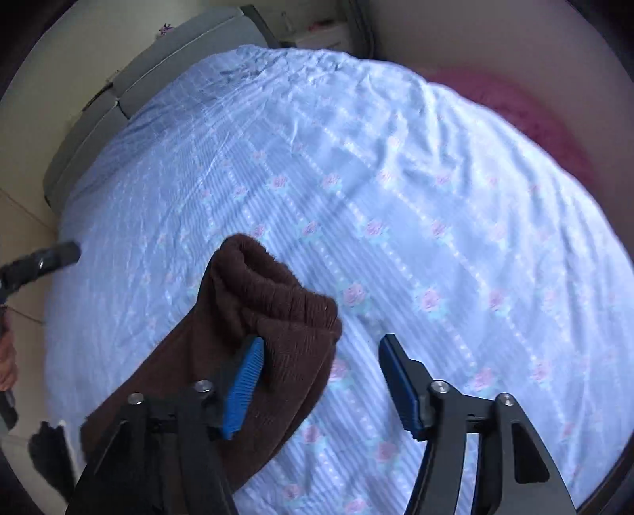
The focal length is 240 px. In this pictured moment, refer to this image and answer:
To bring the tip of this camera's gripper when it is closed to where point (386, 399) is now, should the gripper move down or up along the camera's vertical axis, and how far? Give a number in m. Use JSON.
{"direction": "down", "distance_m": 0.071}

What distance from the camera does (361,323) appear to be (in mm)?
211

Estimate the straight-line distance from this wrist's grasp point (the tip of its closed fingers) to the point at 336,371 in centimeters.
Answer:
8.8

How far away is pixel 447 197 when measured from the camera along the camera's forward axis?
231 mm

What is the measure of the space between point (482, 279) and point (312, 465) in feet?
0.770

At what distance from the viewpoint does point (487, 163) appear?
0.764ft

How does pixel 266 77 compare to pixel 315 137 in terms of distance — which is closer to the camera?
pixel 315 137

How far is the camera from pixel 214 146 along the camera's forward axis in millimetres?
409

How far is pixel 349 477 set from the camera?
0.523ft

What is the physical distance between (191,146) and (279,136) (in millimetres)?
261

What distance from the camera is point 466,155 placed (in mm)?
246

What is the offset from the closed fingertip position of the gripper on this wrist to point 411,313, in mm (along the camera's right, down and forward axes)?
(80, -1, 72)

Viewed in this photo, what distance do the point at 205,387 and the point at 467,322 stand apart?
0.666 ft

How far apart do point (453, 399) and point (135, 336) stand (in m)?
0.402

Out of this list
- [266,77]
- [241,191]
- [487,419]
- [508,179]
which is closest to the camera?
[487,419]

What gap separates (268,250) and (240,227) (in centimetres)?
5.9

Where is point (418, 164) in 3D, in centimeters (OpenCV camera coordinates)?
(12.1, -13.3, 25.8)

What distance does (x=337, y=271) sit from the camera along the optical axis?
0.235 m

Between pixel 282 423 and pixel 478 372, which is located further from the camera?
pixel 478 372

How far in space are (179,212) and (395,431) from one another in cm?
42.4

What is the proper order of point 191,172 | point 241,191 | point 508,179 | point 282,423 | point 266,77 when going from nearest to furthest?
1. point 282,423
2. point 508,179
3. point 241,191
4. point 191,172
5. point 266,77

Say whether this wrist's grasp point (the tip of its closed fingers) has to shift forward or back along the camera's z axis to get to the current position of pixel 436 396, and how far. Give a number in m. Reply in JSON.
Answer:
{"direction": "back", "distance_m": 0.062}

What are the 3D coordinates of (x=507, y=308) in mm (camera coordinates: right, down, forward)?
(174, 33, 173)

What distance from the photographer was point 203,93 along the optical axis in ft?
2.120

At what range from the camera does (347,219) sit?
0.254 metres

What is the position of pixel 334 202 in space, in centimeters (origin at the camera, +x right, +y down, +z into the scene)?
(1.7, -8.0, 26.7)

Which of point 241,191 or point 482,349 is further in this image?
point 241,191
